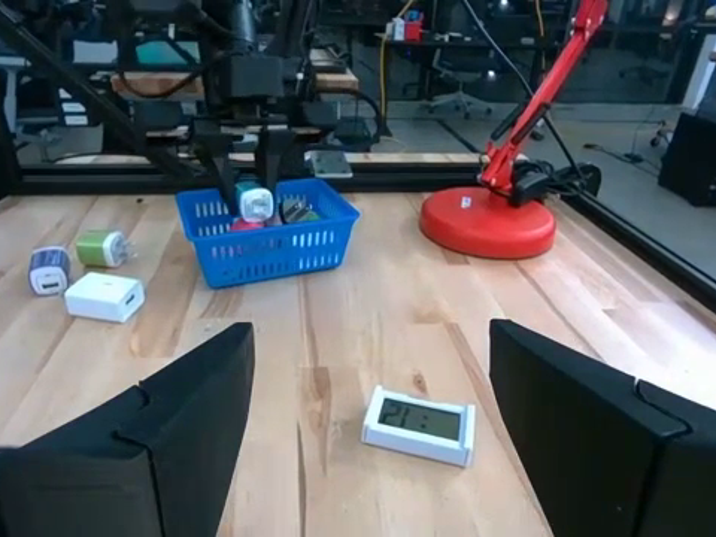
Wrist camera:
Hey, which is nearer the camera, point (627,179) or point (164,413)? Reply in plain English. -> Point (164,413).
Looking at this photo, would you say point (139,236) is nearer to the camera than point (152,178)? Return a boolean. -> true
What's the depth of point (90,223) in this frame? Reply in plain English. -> 53.2 centimeters, roughly.
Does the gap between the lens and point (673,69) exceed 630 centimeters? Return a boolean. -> false
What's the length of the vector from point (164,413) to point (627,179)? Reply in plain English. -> roughly 383.0 centimeters
